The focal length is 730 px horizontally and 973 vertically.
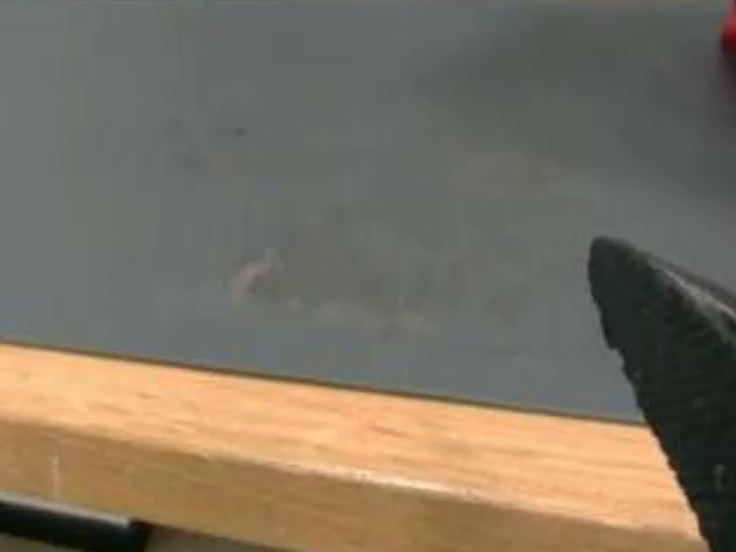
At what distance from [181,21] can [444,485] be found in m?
0.384

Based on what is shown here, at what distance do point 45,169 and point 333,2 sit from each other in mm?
280

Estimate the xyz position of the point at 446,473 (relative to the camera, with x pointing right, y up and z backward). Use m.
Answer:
(0.021, -0.042, -0.219)

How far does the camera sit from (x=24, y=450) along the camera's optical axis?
229 mm

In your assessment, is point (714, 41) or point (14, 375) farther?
point (714, 41)

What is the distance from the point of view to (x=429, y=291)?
0.278 metres

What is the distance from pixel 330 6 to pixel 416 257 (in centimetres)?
29.9

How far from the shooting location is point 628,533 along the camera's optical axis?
0.213m

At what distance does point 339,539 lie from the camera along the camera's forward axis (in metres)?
0.226

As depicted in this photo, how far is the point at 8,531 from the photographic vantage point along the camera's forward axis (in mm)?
1216

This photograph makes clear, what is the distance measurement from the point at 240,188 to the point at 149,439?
129mm

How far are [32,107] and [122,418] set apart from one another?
0.231 metres

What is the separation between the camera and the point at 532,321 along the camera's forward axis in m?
0.266

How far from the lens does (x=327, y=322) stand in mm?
261

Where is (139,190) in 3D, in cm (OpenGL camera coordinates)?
(-10.4, 2.9, -32.6)

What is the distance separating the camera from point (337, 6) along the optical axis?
1.808 ft

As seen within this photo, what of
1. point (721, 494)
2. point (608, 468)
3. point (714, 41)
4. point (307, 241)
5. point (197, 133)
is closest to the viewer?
point (721, 494)

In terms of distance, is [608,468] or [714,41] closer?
[608,468]

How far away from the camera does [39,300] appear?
10.32 inches

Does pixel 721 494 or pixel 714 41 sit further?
pixel 714 41

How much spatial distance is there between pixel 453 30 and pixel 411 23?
30mm

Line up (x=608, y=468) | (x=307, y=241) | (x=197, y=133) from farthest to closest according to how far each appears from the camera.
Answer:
1. (x=197, y=133)
2. (x=307, y=241)
3. (x=608, y=468)

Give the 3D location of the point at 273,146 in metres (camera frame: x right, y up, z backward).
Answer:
(-0.048, 0.048, -0.366)
